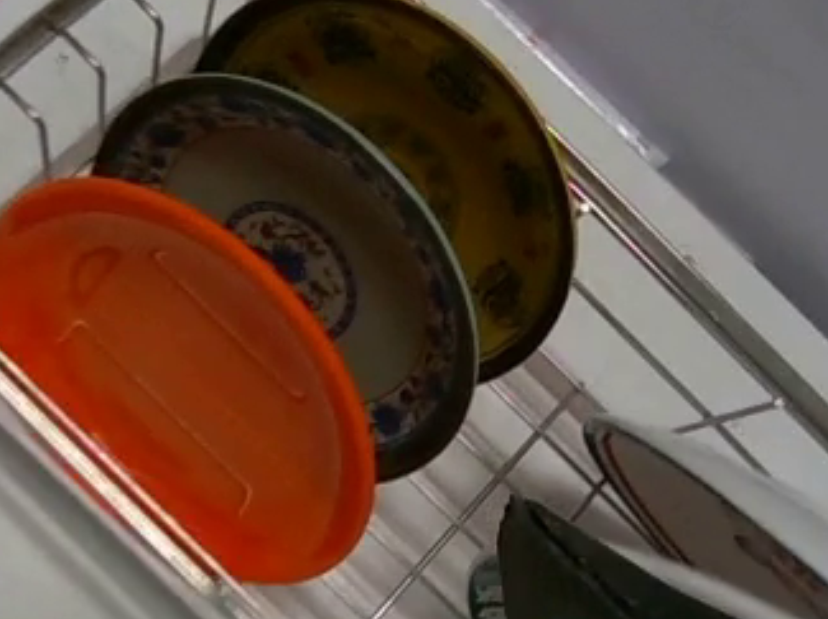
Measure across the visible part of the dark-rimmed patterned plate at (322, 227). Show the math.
Real size ≈ 13.4 cm
Edge pixels: (167, 84), (468, 406)
Size in pixels = sqrt((468 - 167)^2 + (406 - 84)^2) = 441 px
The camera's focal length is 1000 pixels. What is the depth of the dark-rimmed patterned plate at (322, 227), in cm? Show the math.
Depth = focal length * real size / size in pixels = 1000 * 13.4 / 441 = 30.4 cm
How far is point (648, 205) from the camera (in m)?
0.473
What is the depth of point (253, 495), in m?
0.322
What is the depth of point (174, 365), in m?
0.314
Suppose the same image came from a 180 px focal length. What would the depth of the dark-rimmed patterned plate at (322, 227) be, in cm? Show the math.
Depth = focal length * real size / size in pixels = 180 * 13.4 / 441 = 5.5 cm
